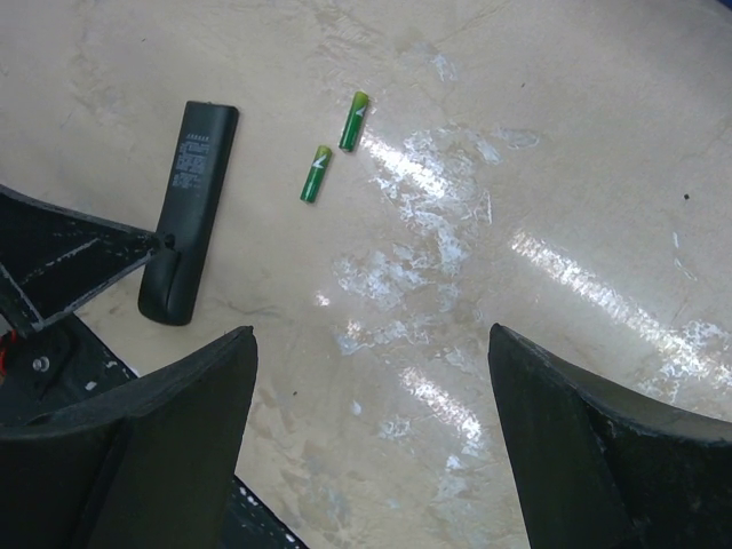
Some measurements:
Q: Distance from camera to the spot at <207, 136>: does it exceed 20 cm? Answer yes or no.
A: Yes.
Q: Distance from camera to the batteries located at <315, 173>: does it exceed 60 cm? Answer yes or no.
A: No.
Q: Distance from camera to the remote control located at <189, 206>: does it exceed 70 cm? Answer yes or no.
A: No.
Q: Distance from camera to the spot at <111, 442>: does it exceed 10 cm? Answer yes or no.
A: No.
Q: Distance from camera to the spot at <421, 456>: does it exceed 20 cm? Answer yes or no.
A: Yes.
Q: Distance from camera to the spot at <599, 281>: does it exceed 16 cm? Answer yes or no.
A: Yes.
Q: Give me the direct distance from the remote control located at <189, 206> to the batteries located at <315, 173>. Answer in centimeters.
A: 10.8 cm.
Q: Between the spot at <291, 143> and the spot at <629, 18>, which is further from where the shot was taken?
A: The spot at <291, 143>.
